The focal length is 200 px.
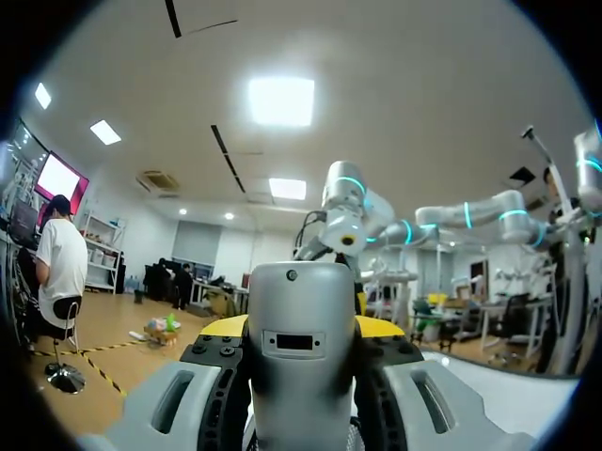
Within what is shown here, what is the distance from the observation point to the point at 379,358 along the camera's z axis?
61 mm

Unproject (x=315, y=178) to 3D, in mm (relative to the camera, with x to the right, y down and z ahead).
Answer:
(150, -840, 3048)

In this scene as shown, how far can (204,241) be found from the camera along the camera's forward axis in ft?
16.37

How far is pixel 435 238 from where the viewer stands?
0.67 meters

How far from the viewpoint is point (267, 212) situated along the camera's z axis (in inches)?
169.34

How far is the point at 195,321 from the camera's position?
3.12 metres

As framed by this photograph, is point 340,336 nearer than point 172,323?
Yes

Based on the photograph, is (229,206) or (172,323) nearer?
(172,323)

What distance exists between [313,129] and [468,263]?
16.979 ft

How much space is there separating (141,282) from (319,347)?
5785 mm

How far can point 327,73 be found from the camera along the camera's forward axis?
51.79 inches

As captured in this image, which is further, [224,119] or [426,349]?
[224,119]

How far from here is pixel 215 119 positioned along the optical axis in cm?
187.1

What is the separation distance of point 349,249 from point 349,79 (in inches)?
67.40

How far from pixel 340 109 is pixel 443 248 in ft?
13.83

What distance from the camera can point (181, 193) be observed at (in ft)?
12.21

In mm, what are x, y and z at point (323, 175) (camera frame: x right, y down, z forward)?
(259, -868, 2925)
